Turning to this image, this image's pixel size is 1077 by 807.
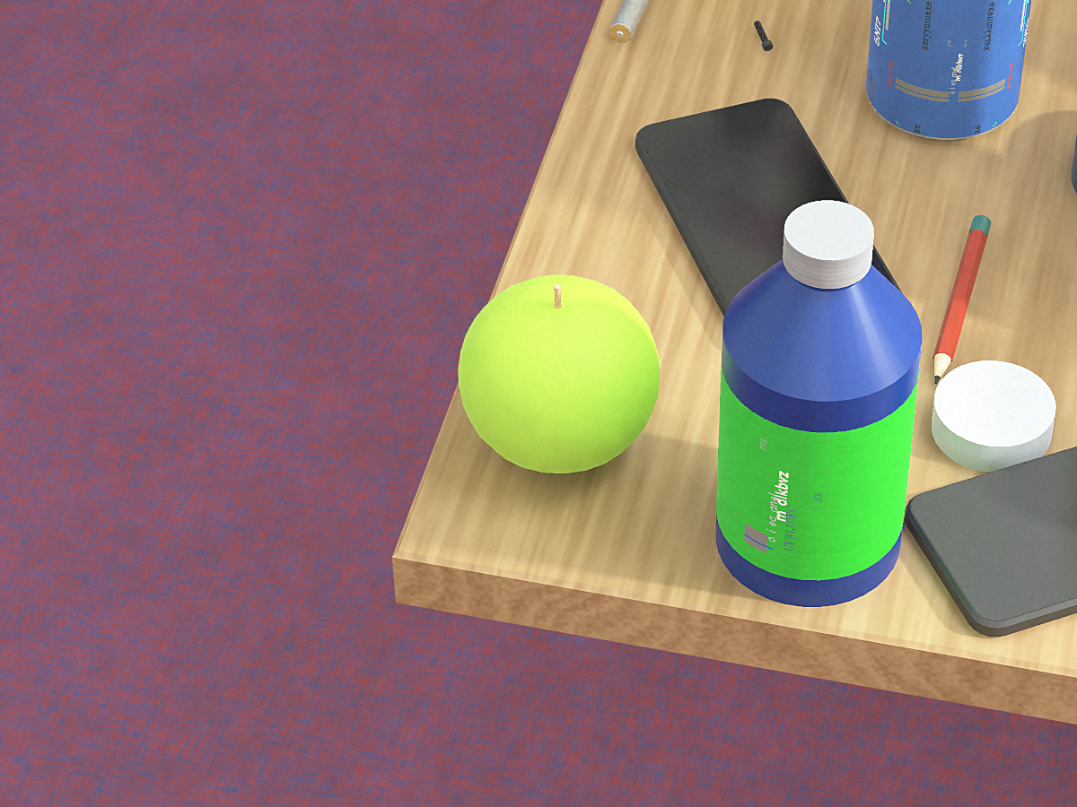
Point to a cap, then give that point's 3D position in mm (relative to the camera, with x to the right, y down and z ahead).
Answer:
(993, 415), at (173, 5, 1098)

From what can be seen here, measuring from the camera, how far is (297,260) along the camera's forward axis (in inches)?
86.17

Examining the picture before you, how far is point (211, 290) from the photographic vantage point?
2168 millimetres

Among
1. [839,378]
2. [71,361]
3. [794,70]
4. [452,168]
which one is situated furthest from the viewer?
[452,168]

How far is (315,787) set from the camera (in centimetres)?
184.0

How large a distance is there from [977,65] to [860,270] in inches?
10.46

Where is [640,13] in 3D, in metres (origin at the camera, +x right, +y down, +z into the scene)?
(0.046, -0.174, 1.289)

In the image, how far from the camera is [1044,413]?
3.602ft

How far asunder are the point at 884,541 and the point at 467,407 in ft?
0.538

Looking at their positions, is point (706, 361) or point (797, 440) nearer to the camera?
point (797, 440)

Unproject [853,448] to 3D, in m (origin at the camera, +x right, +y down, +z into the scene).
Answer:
(0.108, 0.016, 0.994)

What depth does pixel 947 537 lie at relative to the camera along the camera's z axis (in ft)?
3.489

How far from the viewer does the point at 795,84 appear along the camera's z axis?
126.2 cm

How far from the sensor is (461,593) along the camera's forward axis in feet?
3.546

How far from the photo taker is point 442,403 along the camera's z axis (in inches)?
81.85

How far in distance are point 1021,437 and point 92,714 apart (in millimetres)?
946

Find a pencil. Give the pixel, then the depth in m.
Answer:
(960, 295), 1.155 m

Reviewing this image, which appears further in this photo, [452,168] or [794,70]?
[452,168]

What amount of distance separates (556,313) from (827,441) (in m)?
0.126
